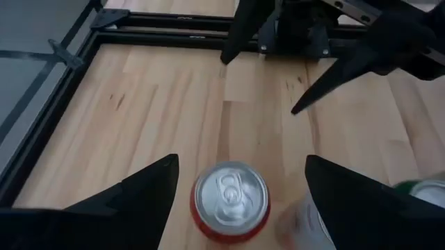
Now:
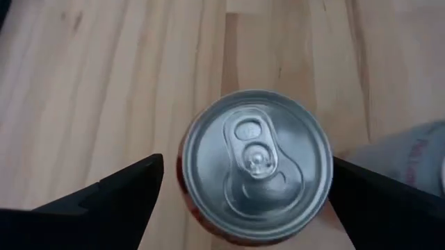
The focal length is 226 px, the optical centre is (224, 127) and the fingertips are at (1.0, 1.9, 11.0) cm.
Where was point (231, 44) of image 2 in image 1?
[226, 122]
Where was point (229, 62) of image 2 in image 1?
[223, 135]
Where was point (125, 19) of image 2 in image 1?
[153, 101]
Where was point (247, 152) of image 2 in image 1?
[226, 191]
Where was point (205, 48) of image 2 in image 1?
[207, 124]
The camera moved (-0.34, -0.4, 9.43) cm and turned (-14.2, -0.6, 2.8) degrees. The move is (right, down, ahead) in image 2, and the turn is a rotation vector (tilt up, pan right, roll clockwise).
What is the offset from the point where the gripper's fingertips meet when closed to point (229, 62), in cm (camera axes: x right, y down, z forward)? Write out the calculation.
Match in image 1: (223, 135)
Lens distortion: small, but the shift is too small to rely on once the turn is undone
Estimated depth ≈ 23.1 cm
Right of the camera = (x - centre x) · depth / focal length = (229 - 224) · 23.1 / 226 = 0.5 cm
Down from the camera = (y - centre y) · depth / focal length = (62 - 127) · 23.1 / 226 = -6.6 cm
From the fingertips = (right, down, depth) - fingertips = (0.5, -6.6, 23.1) - (1.0, 1.9, 11.0) = (-0.5, -8.5, 12.1) cm
Would closing now pinch that exact spot? no
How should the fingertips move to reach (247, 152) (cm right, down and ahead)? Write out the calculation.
Match in image 1: (226, 191)
Lens distortion: small
Corrected for the turn = (226, 191) rotated by (14.2, 0.6, -2.8) degrees = (230, 133)
Parallax in y = 133 - 152 = -19 px
Pixels from centre = 133 - 127 = 6 px
Depth = (focal length · move down - pixels from centre · move ahead) / parallax = (226 · (-0.4) - 6 · 9.43) / (-19) = (-90.4 - 56.58) / (-19) = -146.98 / (-19) = 7.7 cm
Right of the camera = (x - centre x) · depth / focal length = (247 - 224) · 7.7 / 226 = 0.8 cm
Down from the camera = (y - centre y) · depth / focal length = (152 - 127) · 7.7 / 226 = 0.9 cm
From the fingertips = (right, down, depth) - fingertips = (0.8, 0.9, 7.7) - (1.0, 1.9, 11.0) = (-0.2, -1.0, -3.3) cm
Would closing now pinch that exact spot? no
